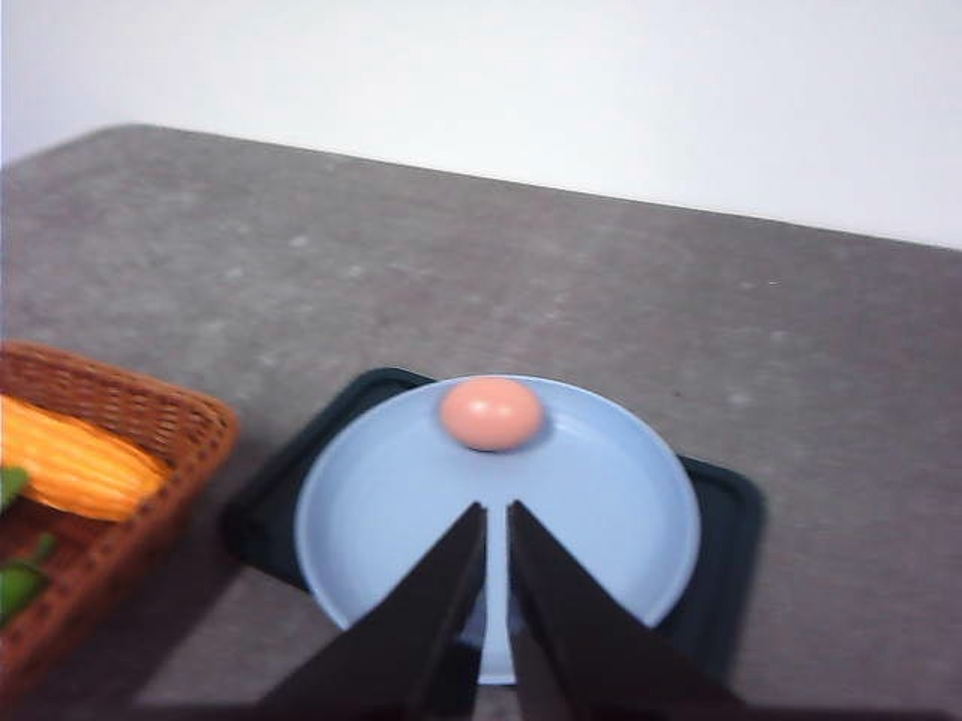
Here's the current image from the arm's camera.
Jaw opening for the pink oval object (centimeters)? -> Roughly 5.8 cm
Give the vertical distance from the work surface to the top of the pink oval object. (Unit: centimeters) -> Roughly 4.9 cm
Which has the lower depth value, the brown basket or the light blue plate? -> The brown basket
